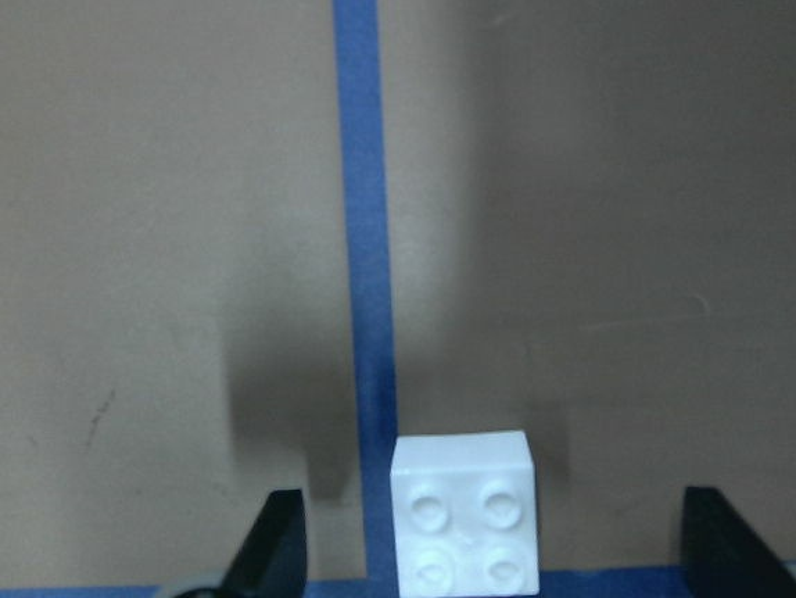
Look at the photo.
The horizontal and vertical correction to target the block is 0.3 inches left and 0.3 inches up.
